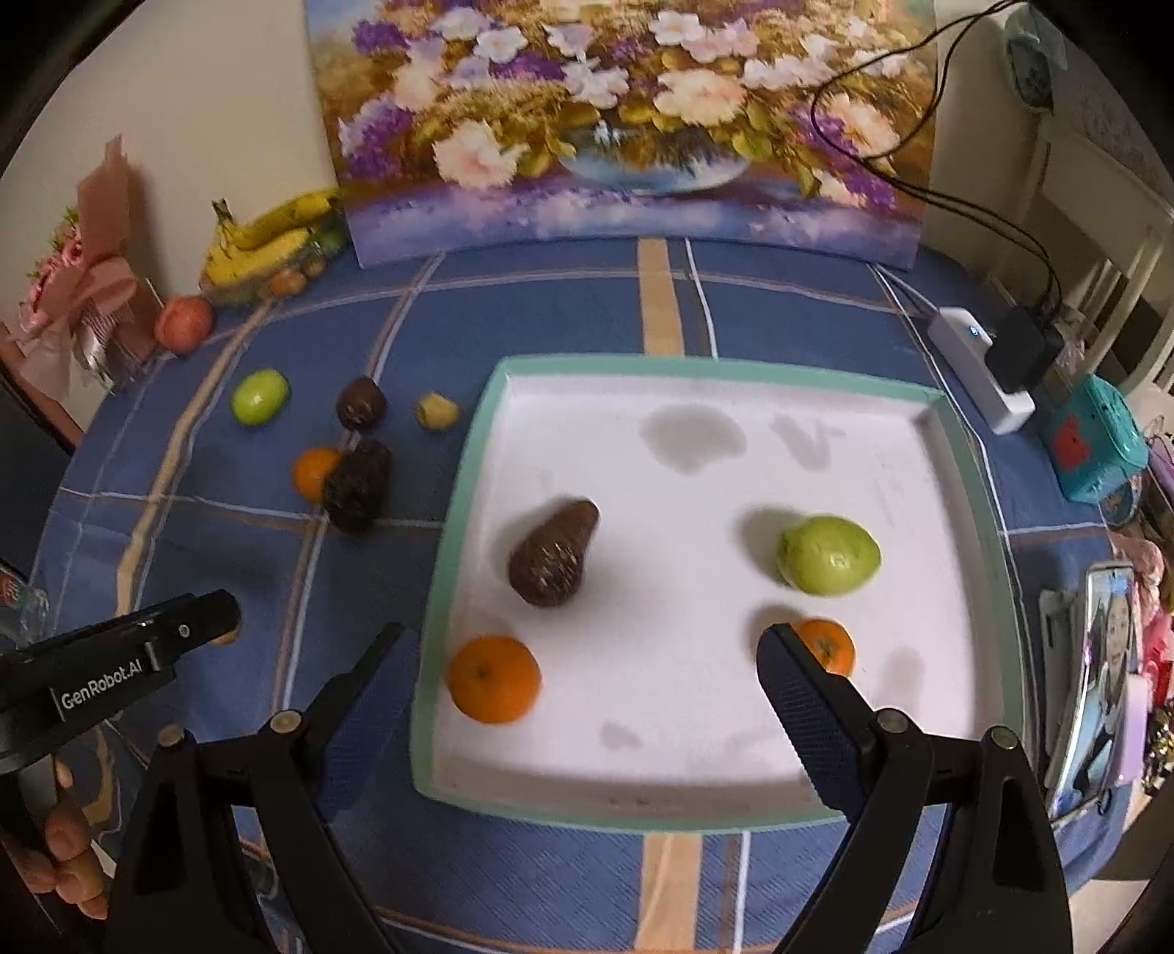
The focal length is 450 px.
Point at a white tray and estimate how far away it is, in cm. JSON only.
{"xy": [650, 726], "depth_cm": 17.8}
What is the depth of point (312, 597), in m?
0.219
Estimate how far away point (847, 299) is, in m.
0.309
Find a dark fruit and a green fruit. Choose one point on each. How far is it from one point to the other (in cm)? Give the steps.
Dark fruit: pixel (548, 561), depth ~ 18.9 cm
Green fruit: pixel (829, 555), depth ~ 17.4 cm
Offset across the image ~ 12.1 cm
Depth offset = 18.9 - 17.4 = 1.5 cm
Straight-line distance = sqrt(offset across the image**2 + depth offset**2) = sqrt(12.1**2 + 1.5**2) = 12.2 cm
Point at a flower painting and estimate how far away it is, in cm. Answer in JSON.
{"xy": [564, 120], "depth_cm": 28.1}
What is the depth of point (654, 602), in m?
0.205
